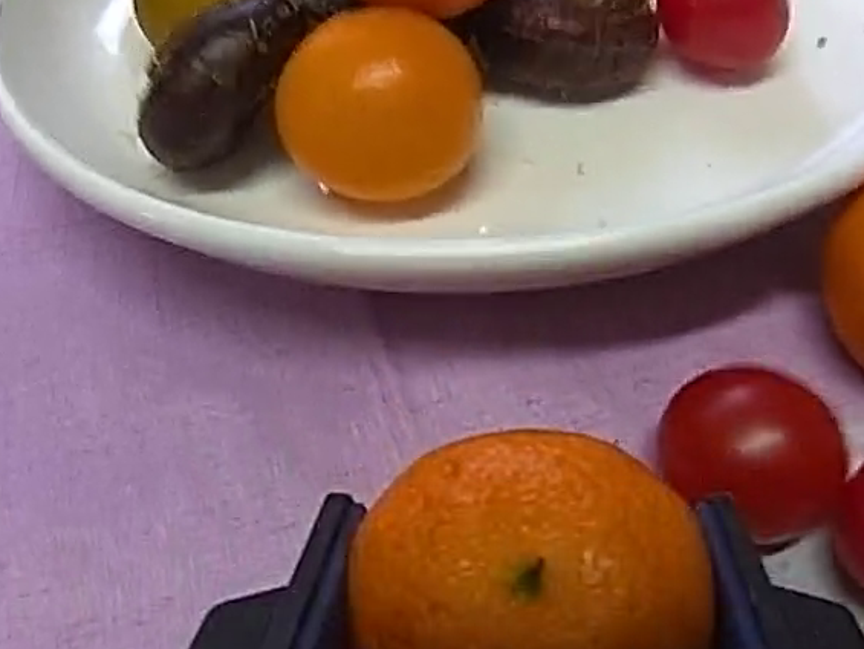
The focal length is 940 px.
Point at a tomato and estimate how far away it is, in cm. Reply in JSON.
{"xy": [756, 440], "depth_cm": 13.7}
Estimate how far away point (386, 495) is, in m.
0.106
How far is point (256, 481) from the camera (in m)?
0.158
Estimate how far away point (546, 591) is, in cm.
9.3
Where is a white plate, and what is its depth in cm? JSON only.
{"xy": [655, 176], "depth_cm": 19.1}
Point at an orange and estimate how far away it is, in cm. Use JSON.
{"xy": [526, 583], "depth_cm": 9.4}
